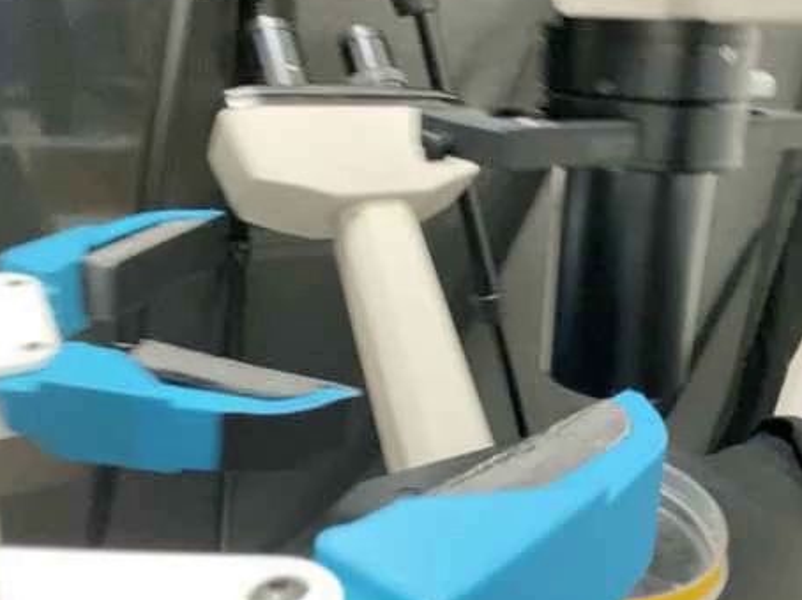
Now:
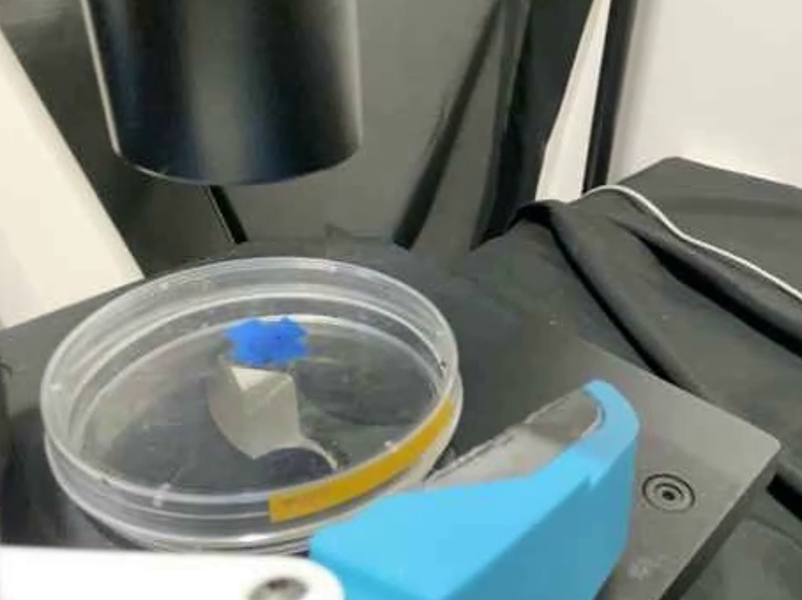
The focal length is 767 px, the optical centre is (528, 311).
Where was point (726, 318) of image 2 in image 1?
out of view
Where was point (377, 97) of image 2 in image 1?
hidden
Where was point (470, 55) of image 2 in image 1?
[726, 278]
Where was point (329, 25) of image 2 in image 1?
[679, 313]
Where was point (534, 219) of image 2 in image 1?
[775, 433]
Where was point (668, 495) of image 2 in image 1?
out of view
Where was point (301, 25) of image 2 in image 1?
[665, 314]
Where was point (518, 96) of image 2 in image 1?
[767, 315]
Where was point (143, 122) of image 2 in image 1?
[569, 358]
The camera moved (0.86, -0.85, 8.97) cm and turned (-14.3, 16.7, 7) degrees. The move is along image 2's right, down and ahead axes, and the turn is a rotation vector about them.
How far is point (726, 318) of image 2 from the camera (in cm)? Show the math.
Same point in image 1: out of view, so can't triangulate
Depth ≈ 60.5 cm
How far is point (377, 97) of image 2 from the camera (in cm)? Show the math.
Same point in image 1: hidden, so can't triangulate
Depth ≈ 84.6 cm
